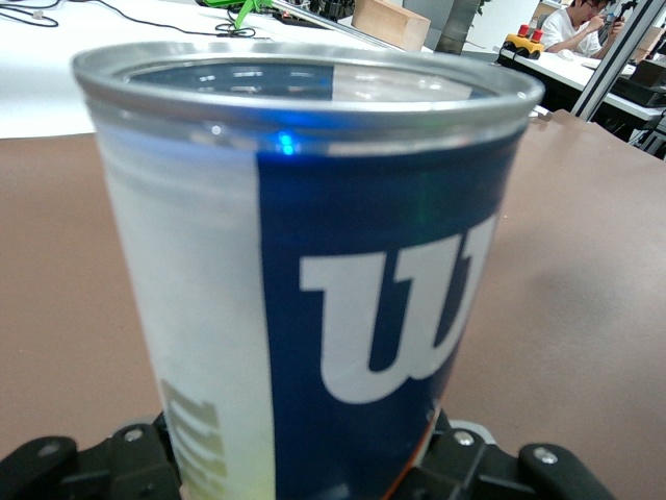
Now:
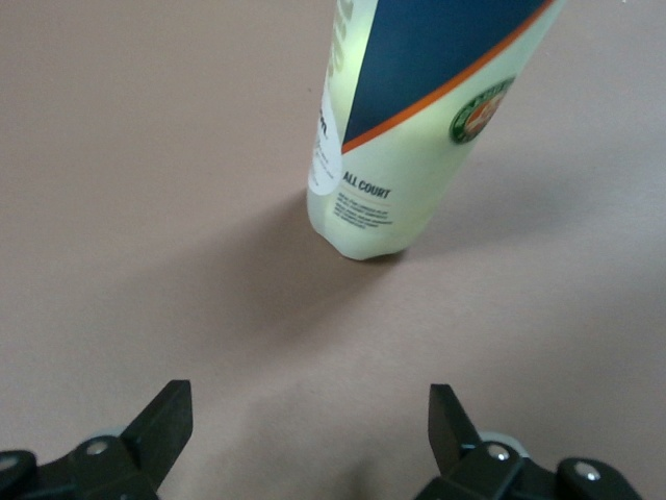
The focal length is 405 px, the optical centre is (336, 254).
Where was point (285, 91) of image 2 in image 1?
[129, 366]
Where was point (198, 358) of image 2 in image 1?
out of view
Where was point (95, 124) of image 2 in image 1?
out of view
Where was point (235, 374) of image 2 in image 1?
out of view
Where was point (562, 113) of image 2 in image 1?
[468, 352]
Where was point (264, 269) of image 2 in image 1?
out of view
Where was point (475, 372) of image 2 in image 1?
out of view
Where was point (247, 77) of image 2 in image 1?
[78, 351]
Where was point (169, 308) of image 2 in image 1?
out of view
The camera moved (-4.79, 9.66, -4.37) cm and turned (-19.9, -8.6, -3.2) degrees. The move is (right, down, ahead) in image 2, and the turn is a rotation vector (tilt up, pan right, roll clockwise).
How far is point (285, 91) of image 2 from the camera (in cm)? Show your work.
Same point in image 1: (129, 366)
Lens distortion: small
With the camera's turn undone = (129, 366) rotated by (19.9, 8.6, 3.2) degrees = (204, 211)
Shift in y = 211 − 91 = 120 px
Pixels from centre = 211 − 254 = -43 px
Depth = (focal length × move down − pixels from centre × move ahead) ÷ shift = (405 × 9.66 − (-43) × (-4.37)) ÷ 120 = (3912.3 − 187.91) ÷ 120 = 3724.39 ÷ 120 = 31.0 cm
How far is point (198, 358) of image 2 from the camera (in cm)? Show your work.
Same point in image 1: out of view, so can't triangulate
Depth by eye ≈ 20.1 cm
